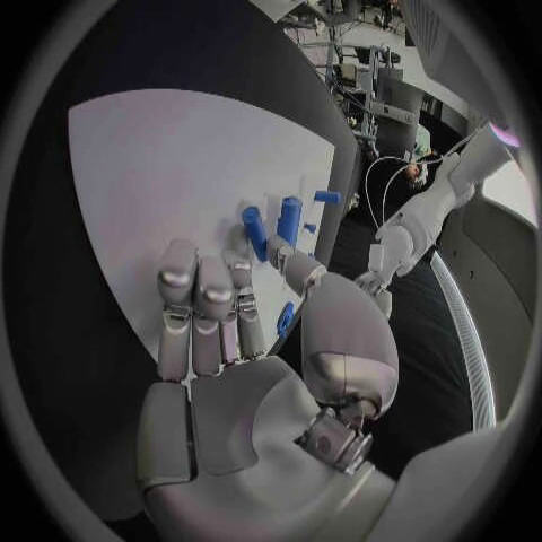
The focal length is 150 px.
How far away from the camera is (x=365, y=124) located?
76.0cm

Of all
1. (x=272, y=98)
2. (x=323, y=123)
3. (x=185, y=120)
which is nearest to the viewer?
(x=185, y=120)

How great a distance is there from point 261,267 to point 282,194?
7.8cm

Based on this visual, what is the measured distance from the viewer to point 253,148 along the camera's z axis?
4.63 inches

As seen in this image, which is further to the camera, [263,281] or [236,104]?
[263,281]

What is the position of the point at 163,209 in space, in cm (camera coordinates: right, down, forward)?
(-6.4, -3.0, 7.7)

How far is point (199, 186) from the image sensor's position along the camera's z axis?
3.63 inches

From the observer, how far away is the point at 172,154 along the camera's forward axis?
2.73 inches

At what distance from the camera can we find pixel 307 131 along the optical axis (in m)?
0.176

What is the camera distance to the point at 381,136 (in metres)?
0.776

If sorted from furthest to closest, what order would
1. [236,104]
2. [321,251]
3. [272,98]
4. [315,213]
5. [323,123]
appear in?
1. [321,251]
2. [315,213]
3. [323,123]
4. [272,98]
5. [236,104]

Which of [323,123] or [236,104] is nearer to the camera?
[236,104]

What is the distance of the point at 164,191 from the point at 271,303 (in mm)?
225

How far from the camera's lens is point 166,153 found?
66 mm

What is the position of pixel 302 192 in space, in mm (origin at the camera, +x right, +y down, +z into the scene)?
(51, -93, 215)

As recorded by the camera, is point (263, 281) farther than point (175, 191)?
Yes

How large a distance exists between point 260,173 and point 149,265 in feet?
0.374

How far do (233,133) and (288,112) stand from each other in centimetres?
8.6

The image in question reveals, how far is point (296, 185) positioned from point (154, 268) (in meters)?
0.185

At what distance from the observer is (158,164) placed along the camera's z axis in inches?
2.56

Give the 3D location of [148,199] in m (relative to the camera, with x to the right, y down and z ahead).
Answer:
(-0.069, -0.032, 0.067)

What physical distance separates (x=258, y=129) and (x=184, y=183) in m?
0.078

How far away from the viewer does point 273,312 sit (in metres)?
0.296
